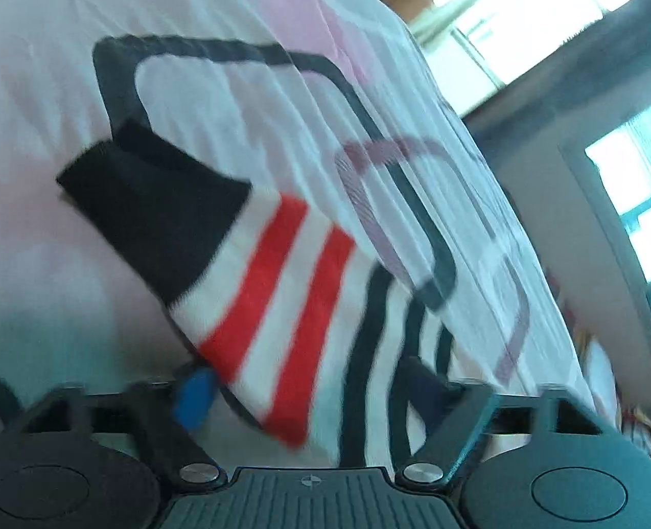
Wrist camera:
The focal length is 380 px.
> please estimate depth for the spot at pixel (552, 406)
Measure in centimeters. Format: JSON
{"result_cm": 7.9}
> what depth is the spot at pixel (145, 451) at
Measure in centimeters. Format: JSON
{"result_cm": 6.5}
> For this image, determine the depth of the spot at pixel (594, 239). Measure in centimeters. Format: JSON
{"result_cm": 158.0}
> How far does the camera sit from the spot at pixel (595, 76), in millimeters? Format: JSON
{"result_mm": 1250}
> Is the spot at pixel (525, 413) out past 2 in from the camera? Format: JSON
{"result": true}
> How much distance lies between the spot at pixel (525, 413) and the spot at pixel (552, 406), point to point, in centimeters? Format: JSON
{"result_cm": 0.8}
